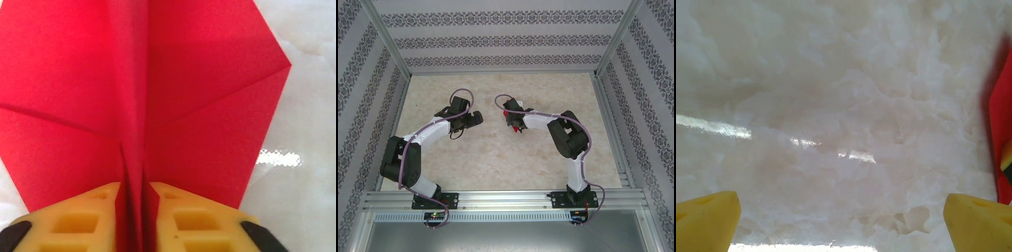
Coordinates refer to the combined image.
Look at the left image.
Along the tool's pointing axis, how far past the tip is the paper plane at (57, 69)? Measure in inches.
Approximately 1.1 in
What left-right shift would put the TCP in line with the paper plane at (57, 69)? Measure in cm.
3.1 cm left
